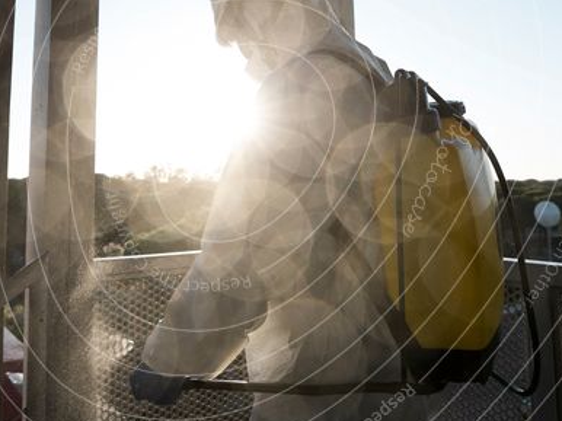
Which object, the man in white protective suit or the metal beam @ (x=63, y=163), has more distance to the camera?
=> The metal beam.
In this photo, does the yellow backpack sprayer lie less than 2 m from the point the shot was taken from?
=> Yes.
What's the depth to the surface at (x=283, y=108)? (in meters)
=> 1.26 m.
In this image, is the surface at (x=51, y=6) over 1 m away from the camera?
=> Yes.
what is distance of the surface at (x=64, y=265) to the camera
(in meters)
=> 1.68 m.
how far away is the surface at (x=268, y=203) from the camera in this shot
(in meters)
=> 1.23 m.
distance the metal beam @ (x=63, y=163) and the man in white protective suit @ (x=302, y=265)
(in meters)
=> 0.73 m.
